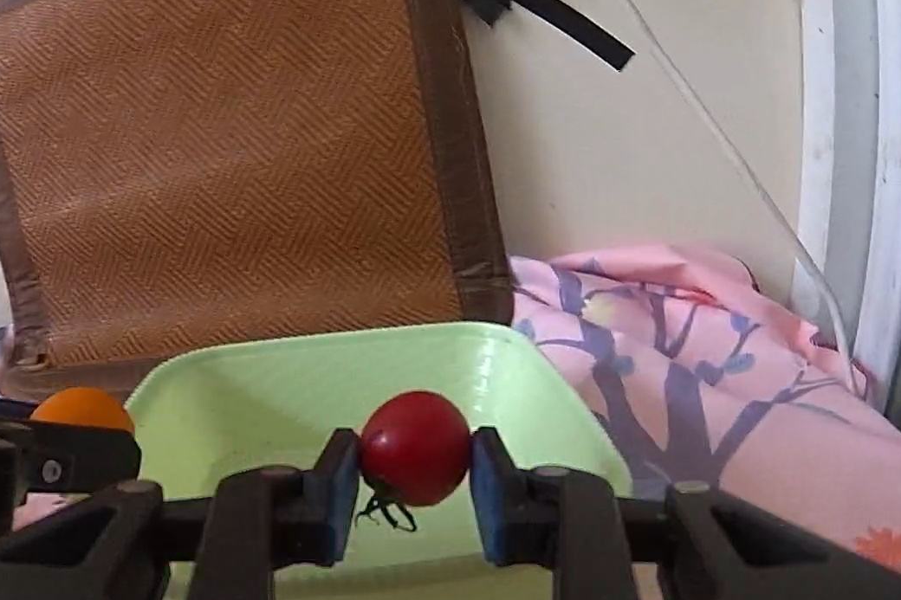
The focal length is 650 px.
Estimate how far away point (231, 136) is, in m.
0.41
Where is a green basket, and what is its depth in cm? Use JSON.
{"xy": [217, 413], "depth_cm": 29.3}
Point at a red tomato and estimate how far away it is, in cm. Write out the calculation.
Pixel: (414, 444)
Endpoints: (411, 506), (419, 390)
Size in pixels = √((419 - 411)² + (506 - 390)²) = 116 px
Actual size ≈ 2.5 cm
Distance = focal length × actual size / size in pixels = 650 × 2.5 / 116 = 14.0 cm
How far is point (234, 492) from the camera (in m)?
0.09
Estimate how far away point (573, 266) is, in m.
0.44
